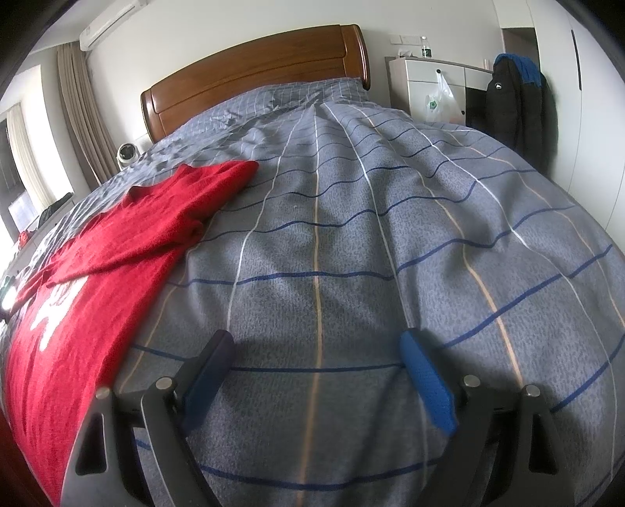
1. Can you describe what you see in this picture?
Your open gripper is over a bed with a grey checked cover and a red garment lying on it, in a bedroom with pale furniture and curtains in the background.
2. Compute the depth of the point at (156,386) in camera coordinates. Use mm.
About 61 mm
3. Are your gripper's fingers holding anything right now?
No, they are empty.
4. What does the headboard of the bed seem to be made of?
Brown wood
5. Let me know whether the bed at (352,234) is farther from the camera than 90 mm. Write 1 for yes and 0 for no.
1
